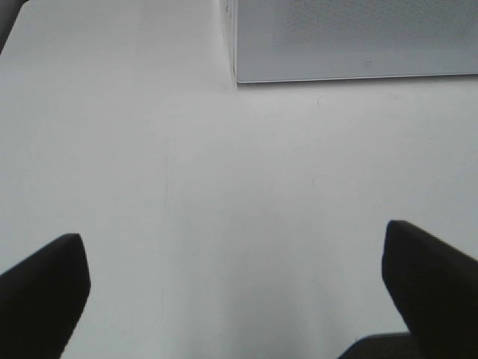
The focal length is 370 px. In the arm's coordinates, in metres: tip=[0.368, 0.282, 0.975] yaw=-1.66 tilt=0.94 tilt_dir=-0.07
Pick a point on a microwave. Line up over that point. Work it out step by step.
Microwave: at (351, 38)
Spot straight below the gripper: (235, 350)
Offset right in the picture ≈ 0.138 m
Offset up in the picture ≈ 0.338 m
Picture right, in the arm's axes = (cos(yaw), sin(yaw)) = (cos(-1.66), sin(-1.66)) = (-0.089, -0.996)
Picture up, in the arm's axes = (-sin(yaw), cos(yaw)) = (0.996, -0.089)
Move = offset right × picture right + offset up × picture up = 0.138 × (-0.089, -0.996) + 0.338 × (0.996, -0.089) = (0.324, -0.168) m
New position = tip + move = (0.368, 0.282) + (0.324, -0.168) = (0.692, 0.114) m
Length of the move = √(0.324² + (-0.168)²) = 0.365 m
Lined up before the move (within 0.02 m)? 0.365 ≥ 0.02, so no
